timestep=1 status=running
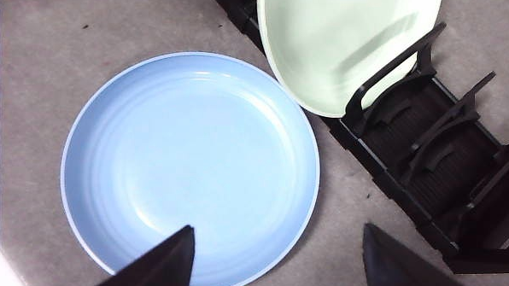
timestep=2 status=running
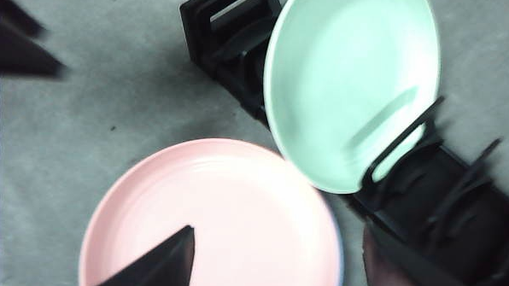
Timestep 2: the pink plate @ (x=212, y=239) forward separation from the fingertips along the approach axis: 18 cm.
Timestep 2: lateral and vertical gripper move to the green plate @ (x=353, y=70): Right by 7 cm, then up by 1 cm.
